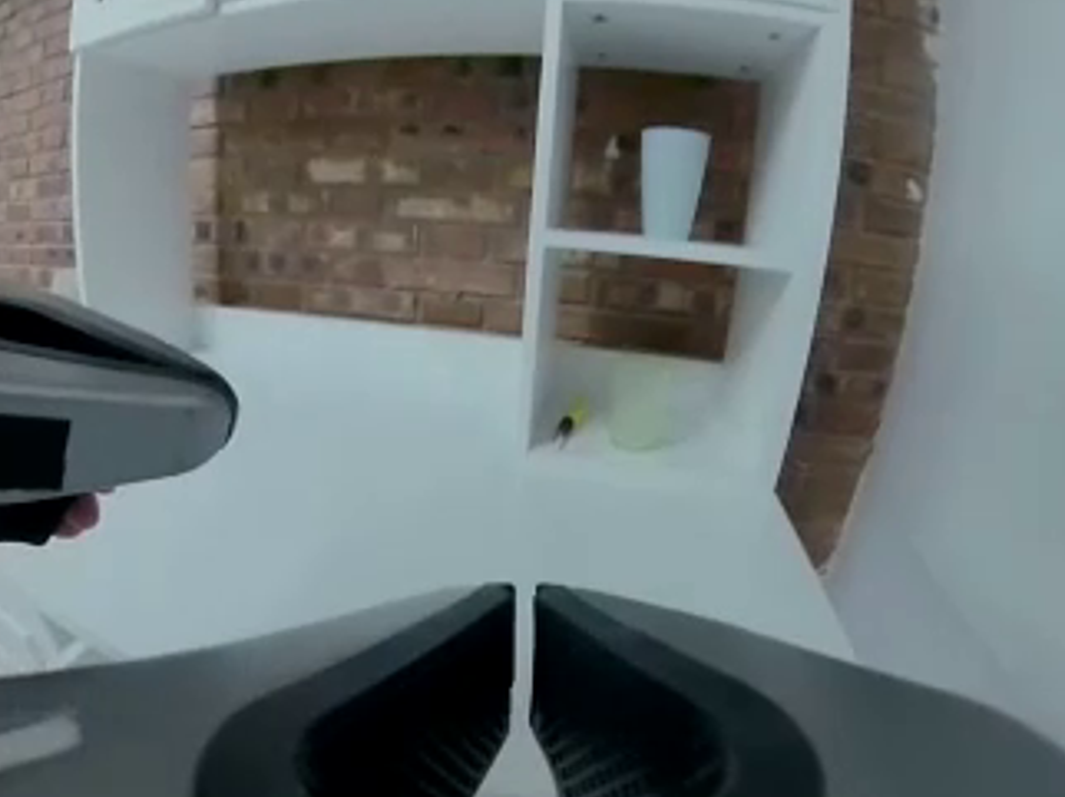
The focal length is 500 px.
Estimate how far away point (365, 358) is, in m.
0.817
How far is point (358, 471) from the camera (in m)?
0.517
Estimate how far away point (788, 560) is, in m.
0.413
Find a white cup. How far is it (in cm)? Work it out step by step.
Pixel: (673, 180)
Edge pixels: (676, 127), (676, 239)
Apparent size = 239 − 127 = 112 px
Physical size ≈ 12.8 cm
Depth = focal length × physical size / apparent size = 500 × 12.8 / 112 = 57.1 cm
